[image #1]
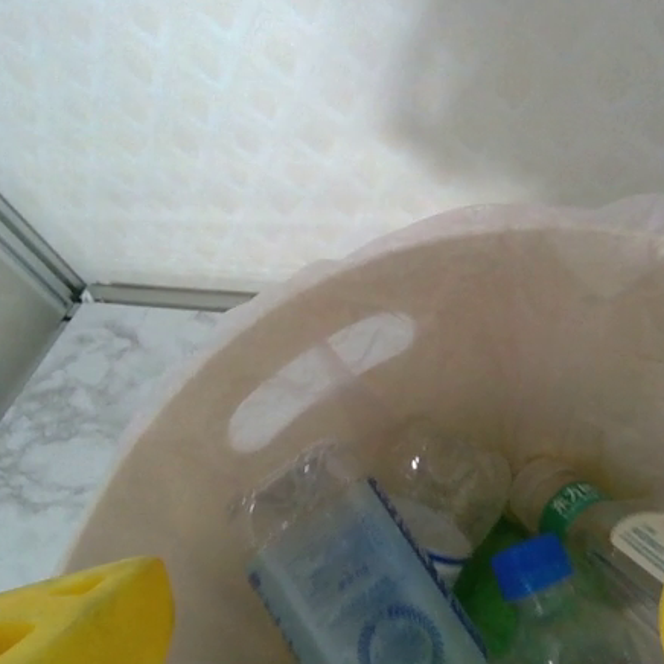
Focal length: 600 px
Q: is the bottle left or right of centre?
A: Right.
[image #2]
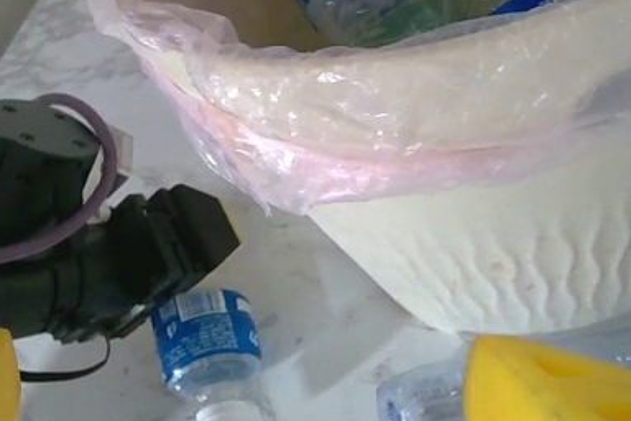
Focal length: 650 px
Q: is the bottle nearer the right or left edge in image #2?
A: Left.
